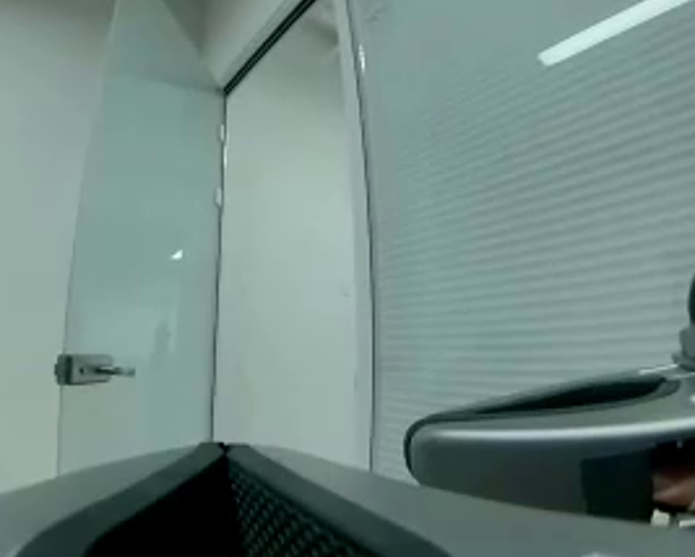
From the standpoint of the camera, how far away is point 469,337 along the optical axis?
2.444 feet

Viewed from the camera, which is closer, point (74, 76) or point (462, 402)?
point (462, 402)

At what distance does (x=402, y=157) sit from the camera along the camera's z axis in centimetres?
90.4

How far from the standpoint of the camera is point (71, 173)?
4.672 ft

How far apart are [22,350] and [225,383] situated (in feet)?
2.826

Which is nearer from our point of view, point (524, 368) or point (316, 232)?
point (524, 368)

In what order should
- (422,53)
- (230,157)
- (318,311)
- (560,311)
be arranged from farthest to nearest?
(230,157)
(318,311)
(422,53)
(560,311)

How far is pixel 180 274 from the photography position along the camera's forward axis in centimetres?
125.6

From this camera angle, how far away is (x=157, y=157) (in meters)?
1.098

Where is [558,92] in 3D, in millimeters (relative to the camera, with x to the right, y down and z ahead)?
(380, -309, 647)

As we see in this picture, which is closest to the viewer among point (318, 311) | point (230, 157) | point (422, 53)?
point (422, 53)

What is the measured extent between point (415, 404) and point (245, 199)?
1.046 metres

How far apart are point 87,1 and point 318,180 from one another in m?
1.770

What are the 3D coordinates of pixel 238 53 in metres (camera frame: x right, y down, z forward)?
(-0.444, -1.029, 1.578)

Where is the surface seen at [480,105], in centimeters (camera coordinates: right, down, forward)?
(27.7, -33.6, 76.8)

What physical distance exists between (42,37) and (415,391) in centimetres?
220.3

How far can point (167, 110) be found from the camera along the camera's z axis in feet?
3.820

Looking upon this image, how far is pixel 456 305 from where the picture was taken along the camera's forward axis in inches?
30.55

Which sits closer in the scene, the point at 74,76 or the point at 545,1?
the point at 545,1

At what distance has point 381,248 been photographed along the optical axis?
92.6 cm

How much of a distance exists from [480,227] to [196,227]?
3.404 feet

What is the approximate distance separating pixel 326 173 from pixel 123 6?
81.1cm

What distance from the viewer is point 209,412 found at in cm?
142.4
